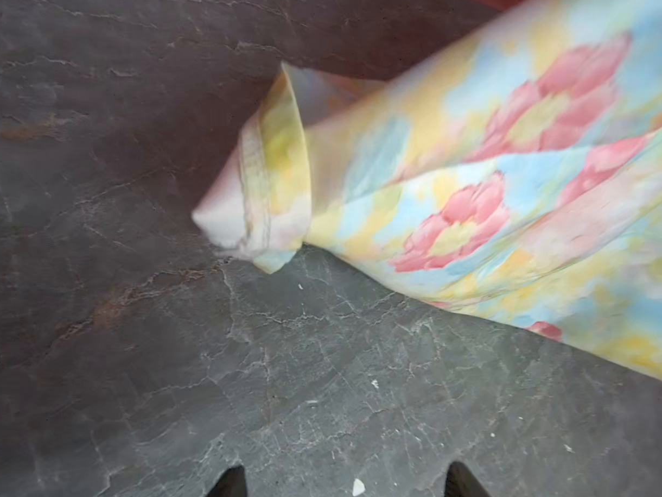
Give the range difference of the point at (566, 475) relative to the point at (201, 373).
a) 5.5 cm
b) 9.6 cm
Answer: b
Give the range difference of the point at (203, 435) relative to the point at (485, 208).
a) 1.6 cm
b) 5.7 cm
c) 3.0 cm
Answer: c
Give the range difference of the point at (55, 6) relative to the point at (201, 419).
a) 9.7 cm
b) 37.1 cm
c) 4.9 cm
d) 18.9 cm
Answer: c
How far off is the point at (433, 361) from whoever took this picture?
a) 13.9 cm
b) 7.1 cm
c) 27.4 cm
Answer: c
